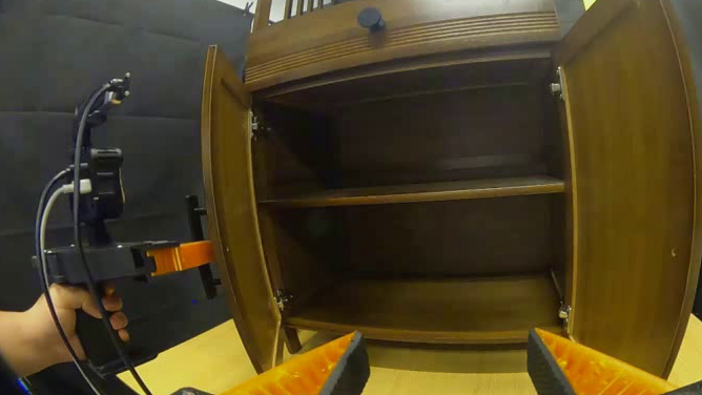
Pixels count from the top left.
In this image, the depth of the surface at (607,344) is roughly 268mm.
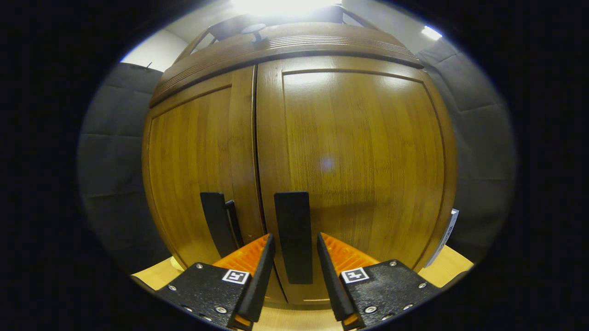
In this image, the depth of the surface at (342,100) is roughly 140mm.
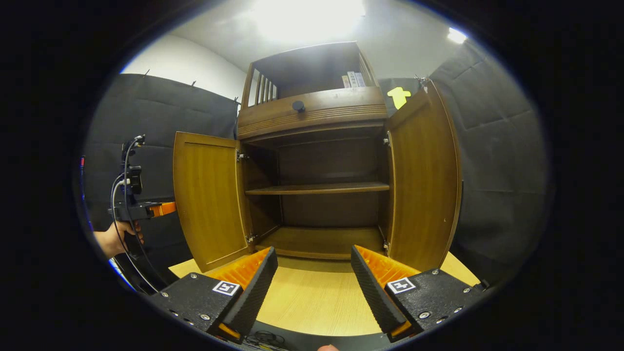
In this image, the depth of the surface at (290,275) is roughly 512mm.
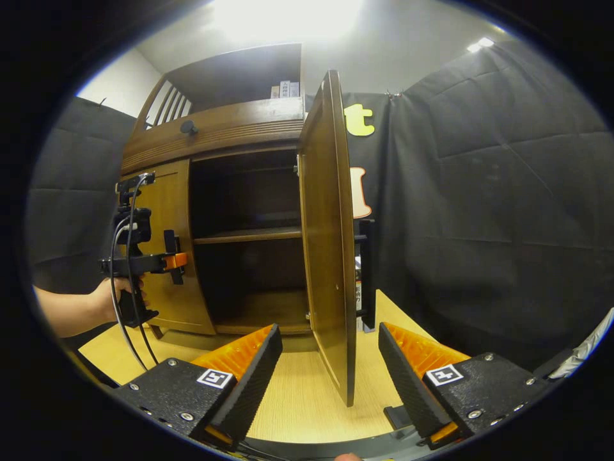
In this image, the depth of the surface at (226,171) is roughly 603mm.
